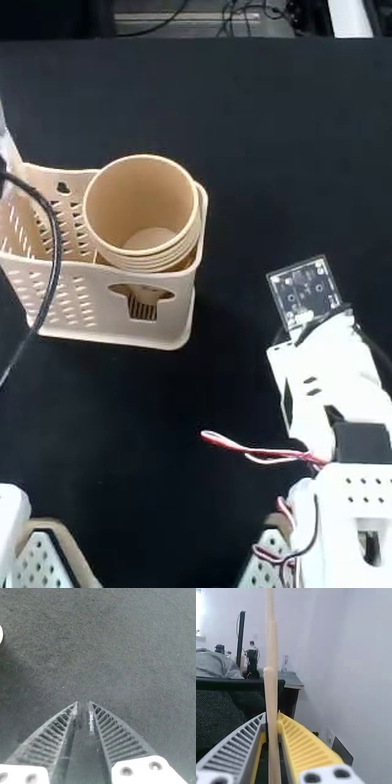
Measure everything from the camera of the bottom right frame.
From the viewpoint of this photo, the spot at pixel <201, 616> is 1.89m away.
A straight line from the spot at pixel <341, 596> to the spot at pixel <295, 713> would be 1.24m long.
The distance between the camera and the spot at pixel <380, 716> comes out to 1.11m.
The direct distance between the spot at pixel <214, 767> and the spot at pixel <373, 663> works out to 1.23m.
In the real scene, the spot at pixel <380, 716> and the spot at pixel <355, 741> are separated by 0.35m, point to point.
